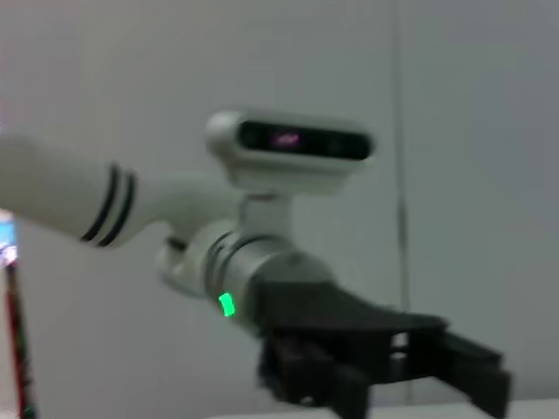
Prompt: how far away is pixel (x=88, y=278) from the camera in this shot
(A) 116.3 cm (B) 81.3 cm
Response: B

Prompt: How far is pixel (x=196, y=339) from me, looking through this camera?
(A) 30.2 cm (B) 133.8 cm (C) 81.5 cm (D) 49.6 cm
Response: C

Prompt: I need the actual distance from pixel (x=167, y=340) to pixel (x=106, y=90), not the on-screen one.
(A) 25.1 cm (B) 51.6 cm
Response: A

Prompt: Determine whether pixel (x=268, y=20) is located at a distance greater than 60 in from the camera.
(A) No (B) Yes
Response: A

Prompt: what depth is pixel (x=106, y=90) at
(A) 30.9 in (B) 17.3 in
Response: A

